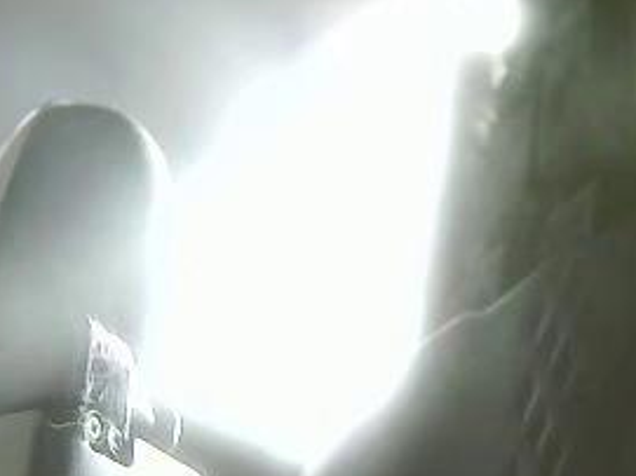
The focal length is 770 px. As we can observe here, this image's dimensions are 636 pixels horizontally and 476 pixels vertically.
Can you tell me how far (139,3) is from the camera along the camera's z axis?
462 mm

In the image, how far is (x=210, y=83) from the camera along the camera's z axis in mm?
476

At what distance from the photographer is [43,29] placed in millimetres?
499

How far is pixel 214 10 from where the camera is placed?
0.446 m

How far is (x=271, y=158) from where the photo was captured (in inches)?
19.44

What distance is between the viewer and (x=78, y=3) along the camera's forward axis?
478 millimetres
